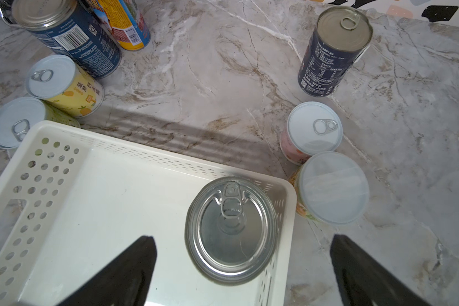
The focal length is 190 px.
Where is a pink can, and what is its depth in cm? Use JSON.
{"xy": [312, 134], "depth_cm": 25.3}
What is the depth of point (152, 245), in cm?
9.5
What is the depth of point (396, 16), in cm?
39.8
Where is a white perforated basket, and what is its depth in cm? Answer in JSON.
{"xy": [106, 190], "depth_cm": 28.8}
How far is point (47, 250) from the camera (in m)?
0.265
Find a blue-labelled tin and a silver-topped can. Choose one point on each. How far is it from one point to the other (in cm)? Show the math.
Blue-labelled tin: pixel (341, 35), depth ≈ 24.8 cm
Silver-topped can: pixel (230, 223), depth ≈ 17.5 cm
Difference across the image ≈ 24.5 cm
Depth difference = 24.8 − 17.5 = 7.3 cm
Total distance = √(difference across the image² + depth difference²) = √(24.5² + 7.3²) = 25.6 cm
